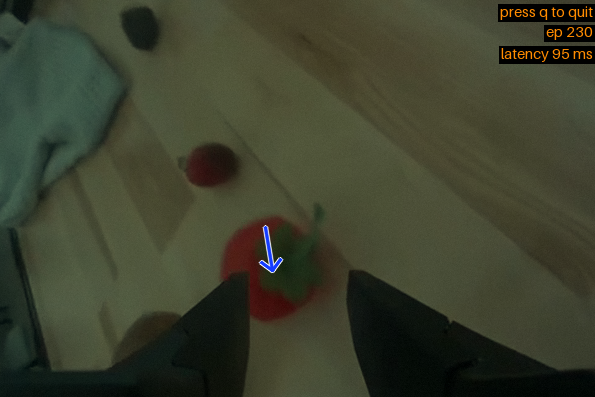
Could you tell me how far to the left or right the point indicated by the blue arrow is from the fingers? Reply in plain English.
0.7 centimetres to the left.
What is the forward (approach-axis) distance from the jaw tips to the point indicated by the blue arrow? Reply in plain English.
The point indicated by the blue arrow: 2.5 centimetres.
